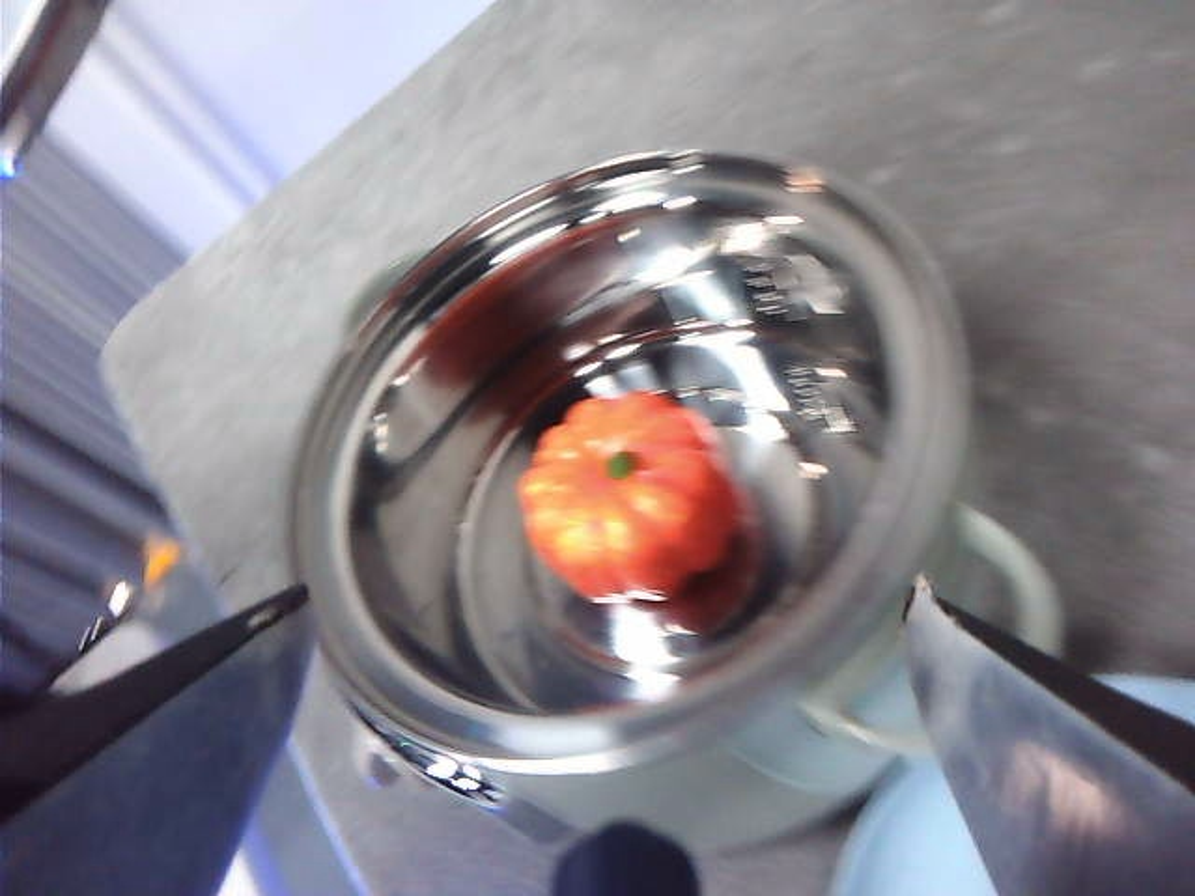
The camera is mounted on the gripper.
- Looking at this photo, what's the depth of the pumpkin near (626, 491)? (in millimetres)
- 297 mm
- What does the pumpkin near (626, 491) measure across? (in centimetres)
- 7.8 cm
